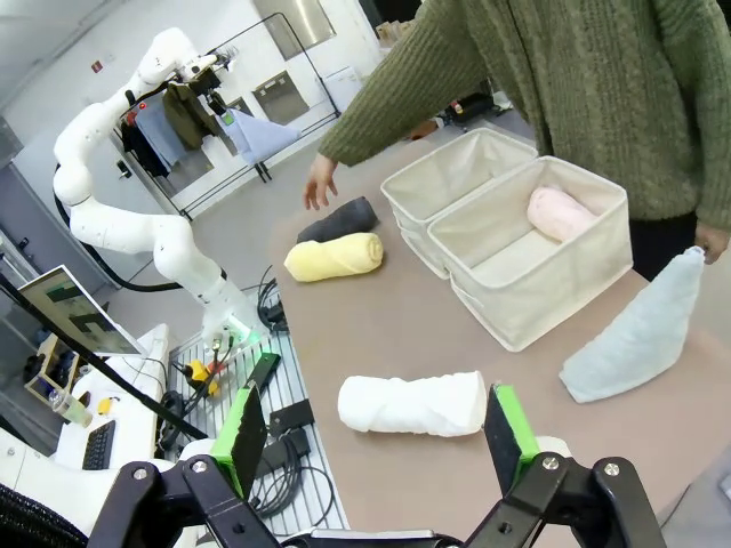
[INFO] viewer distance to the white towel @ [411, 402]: 0.540 m
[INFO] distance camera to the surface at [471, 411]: 0.506 m
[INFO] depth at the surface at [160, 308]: 3.268 m
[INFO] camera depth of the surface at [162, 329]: 1.339 m
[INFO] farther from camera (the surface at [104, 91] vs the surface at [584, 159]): the surface at [104, 91]
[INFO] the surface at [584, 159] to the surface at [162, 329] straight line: 1.361 m
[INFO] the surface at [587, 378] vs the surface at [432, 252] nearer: the surface at [587, 378]
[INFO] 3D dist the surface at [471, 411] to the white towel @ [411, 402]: 0.082 m
